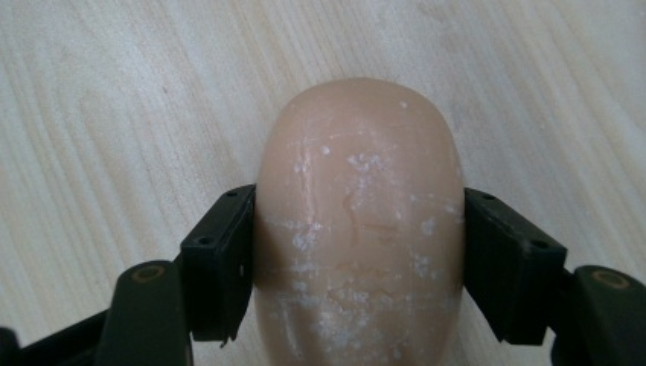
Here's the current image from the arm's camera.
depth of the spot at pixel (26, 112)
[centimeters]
10.6 cm, roughly.

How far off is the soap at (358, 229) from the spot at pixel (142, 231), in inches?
~3.0 in

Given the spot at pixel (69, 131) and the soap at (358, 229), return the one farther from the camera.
The spot at pixel (69, 131), by depth.

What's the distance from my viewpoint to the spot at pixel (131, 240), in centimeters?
The camera is 10.7 cm from the spot at pixel (131, 240).

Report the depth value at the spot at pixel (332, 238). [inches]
Estimated at 2.8 in.

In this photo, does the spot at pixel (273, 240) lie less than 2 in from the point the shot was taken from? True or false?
False

